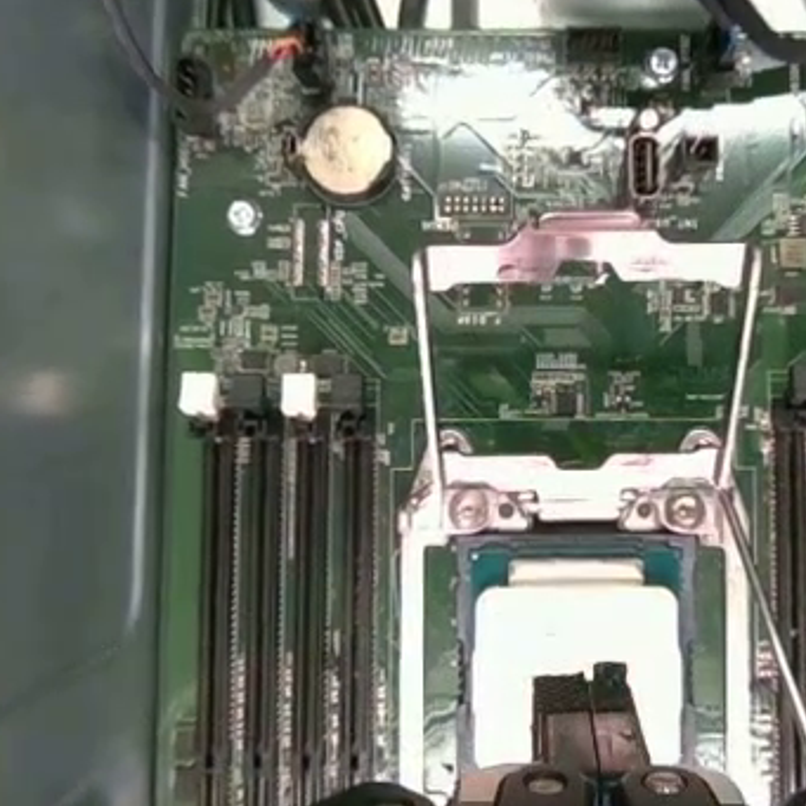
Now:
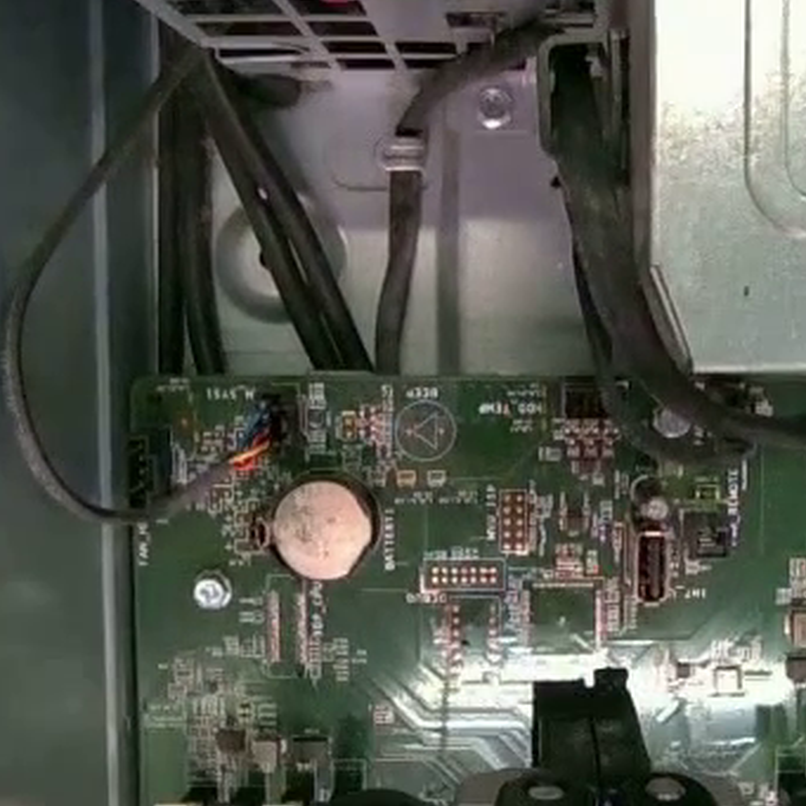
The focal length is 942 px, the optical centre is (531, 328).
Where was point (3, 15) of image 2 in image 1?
out of view
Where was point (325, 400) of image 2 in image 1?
[352, 49]
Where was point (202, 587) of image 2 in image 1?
[235, 210]
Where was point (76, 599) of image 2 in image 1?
[124, 180]
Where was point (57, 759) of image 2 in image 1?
[99, 301]
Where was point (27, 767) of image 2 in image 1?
[75, 273]
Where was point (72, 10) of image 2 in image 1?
out of view
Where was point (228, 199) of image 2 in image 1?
out of view
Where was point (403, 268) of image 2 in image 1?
out of view
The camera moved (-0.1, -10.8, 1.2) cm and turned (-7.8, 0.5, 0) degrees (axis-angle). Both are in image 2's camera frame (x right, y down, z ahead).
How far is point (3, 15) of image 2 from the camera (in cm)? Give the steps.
Same point in image 1: out of view, so can't triangulate
Depth ≈ 14.7 cm
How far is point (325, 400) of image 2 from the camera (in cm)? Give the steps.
Same point in image 1: (352, 49)
Lens distortion: small
With the camera's turn undone = (352, 49) rotated by (7.8, -0.5, 0) degrees = (334, -98)
Disparity in y = -98 − 400 = -498 px
Pixels from centre = -98 − 328 = -426 px
Depth = (focal length × move down − pixels from centre × move ahead) / disparity = (942 × (-10.8) − (-426) × 1.2) / (-498) = (-10173.6 − (-511.2)) / (-498) = -9662.4 / (-498) = 19.4 cm
